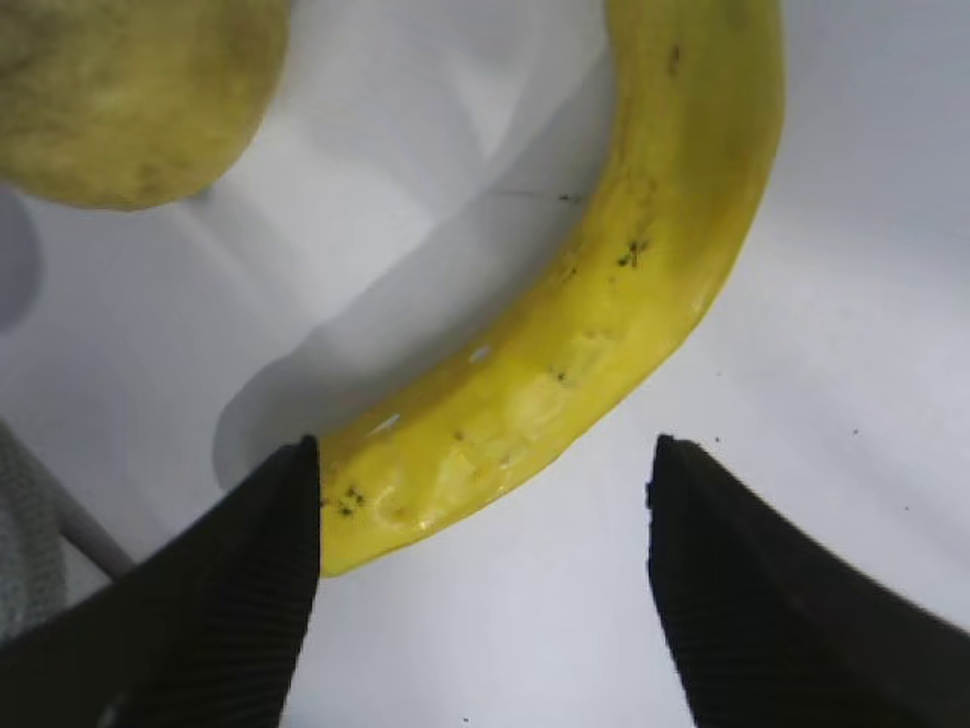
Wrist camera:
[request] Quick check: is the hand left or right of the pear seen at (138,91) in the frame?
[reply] Right
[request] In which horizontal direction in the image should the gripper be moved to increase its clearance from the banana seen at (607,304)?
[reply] Left
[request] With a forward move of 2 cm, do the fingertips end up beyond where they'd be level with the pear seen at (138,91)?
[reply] No
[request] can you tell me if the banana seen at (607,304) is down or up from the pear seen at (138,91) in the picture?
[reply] Down
